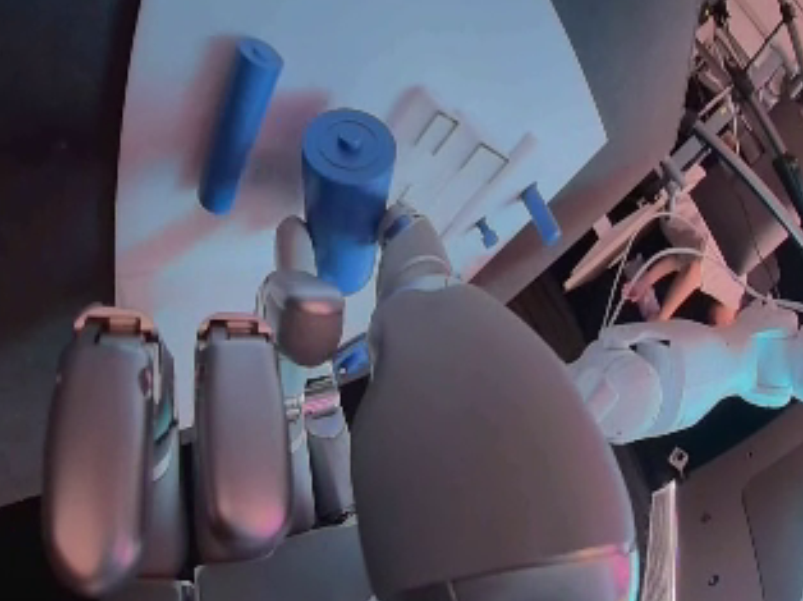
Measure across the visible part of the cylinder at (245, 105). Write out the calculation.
Real size ≈ 5.0 cm
Endpoints: (214, 213), (264, 43)
Size in pixels = √((264 − 214)² + (213 − 43)²) = 177 px
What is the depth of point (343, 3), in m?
0.09
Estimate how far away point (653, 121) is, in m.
0.32
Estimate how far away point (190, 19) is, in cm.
7.2
